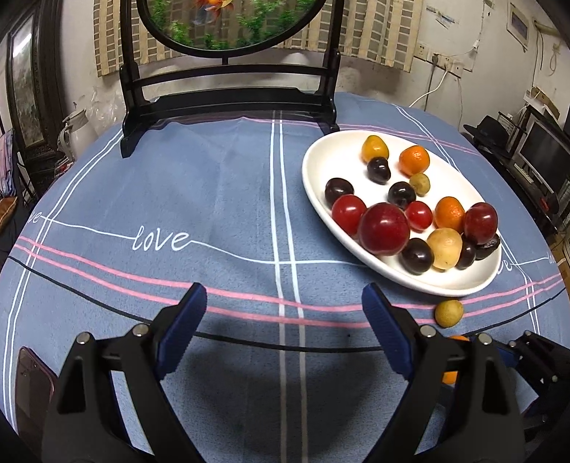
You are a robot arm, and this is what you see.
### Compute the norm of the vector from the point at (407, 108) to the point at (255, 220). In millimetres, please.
~550 mm

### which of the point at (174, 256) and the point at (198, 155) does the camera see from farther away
The point at (198, 155), I'd say.

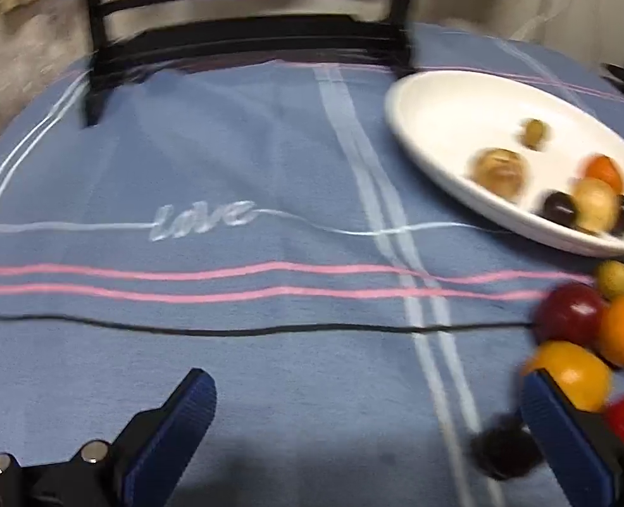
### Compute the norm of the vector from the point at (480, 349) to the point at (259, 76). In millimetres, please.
~341 mm

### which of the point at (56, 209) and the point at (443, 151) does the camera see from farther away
The point at (443, 151), I'd say.

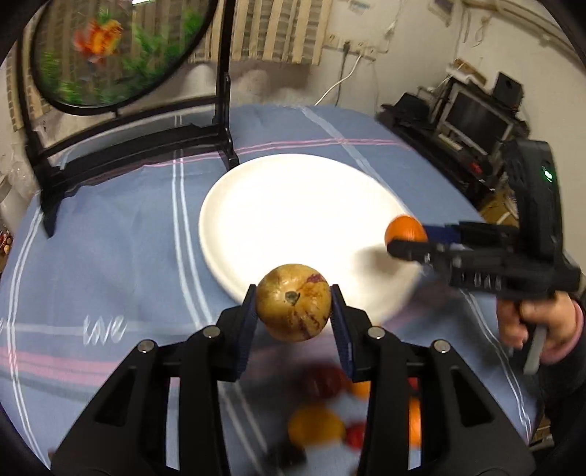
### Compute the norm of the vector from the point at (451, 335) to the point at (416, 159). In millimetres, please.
~401 mm

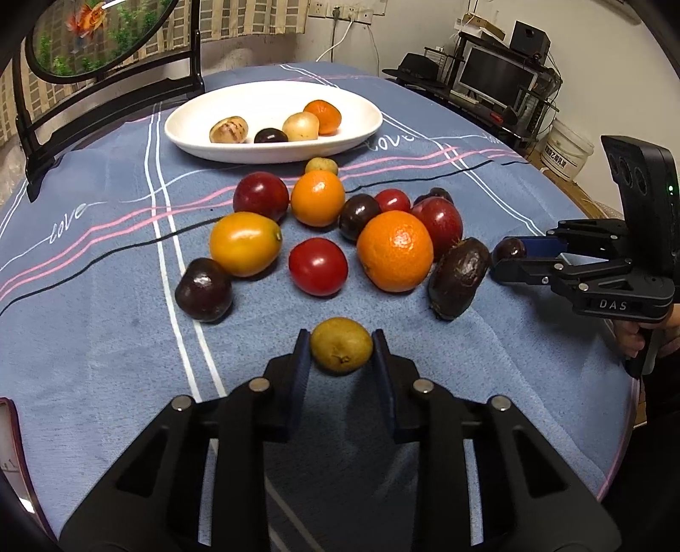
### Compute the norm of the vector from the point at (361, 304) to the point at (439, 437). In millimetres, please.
~99 mm

